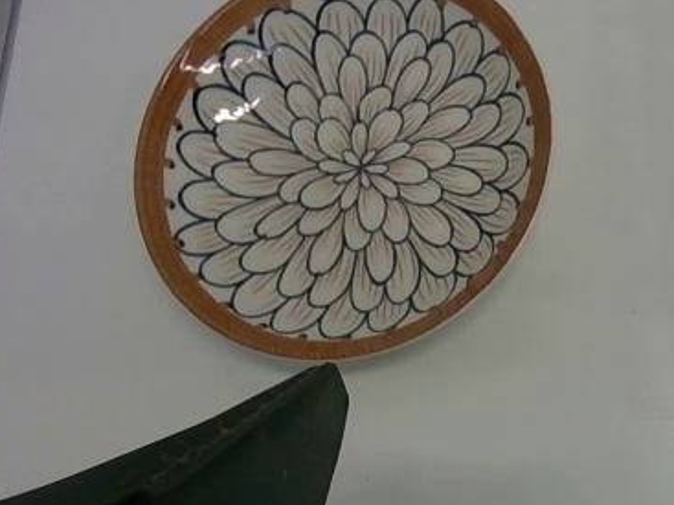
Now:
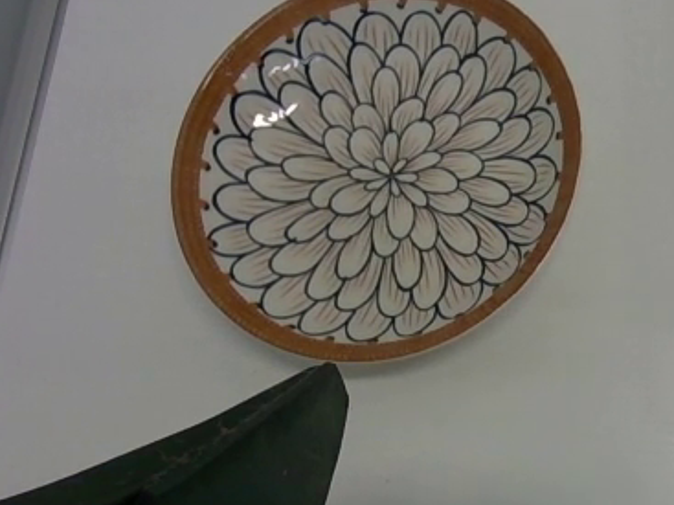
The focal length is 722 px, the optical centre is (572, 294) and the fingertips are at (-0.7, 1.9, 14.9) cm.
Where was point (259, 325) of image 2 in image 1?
[230, 326]
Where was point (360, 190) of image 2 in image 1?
[330, 182]
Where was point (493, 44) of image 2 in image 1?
[459, 29]
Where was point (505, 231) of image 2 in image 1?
[478, 220]
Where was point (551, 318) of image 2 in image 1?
[528, 307]
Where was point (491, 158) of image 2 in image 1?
[462, 146]
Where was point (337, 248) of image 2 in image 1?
[308, 244]
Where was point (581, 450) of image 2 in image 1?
[564, 441]
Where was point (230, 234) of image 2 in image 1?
[198, 232]
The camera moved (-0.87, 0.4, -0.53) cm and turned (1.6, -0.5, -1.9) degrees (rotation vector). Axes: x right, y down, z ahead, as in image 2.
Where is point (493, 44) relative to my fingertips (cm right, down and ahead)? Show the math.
Same point in image 1: (459, 29)
Lens distortion: small
Corrected for the turn = (459, 29) rotated by (-1.6, 0.5, 1.9) degrees = (475, 49)
Parallax in x = 475 - 493 = -18 px
Pixels from centre = 475 - 572 = -97 px
Depth = (focal length * move right - pixels from centre * move ahead) / parallax = (722 * (-0.87) - (-97) * (-0.53)) / (-18) = (-628.14 - 51.41) / (-18) = -679.55 / (-18) = 37.8 cm
Right of the camera = (x - centre x) * depth / focal length = (493 - 572) * 37.8 / 722 = -4.1 cm
Down from the camera = (y - centre y) * depth / focal length = (44 - 294) * 37.8 / 722 = -13.1 cm
Offset = (right, down, depth) - fingertips = (-4.1, -13.1, 37.8) - (-0.7, 1.9, 14.9) = (-3.4, -15.0, 22.9) cm
Between the fingers? no
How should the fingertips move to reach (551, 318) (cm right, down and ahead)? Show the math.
Same point in image 1: (528, 307)
Lens distortion: small, but the shift is too small to rely on once the turn is undone
Depth by eye: about 35.2 cm
Right of the camera = (x - centre x) * depth / focal length = (551 - 572) * 35.2 / 722 = -1.0 cm
Down from the camera = (y - centre y) * depth / focal length = (318 - 294) * 35.2 / 722 = 1.2 cm
Offset = (right, down, depth) - fingertips = (-1.0, 1.2, 35.2) - (-0.7, 1.9, 14.9) = (-0.3, -0.7, 20.3) cm
Between the fingers? no
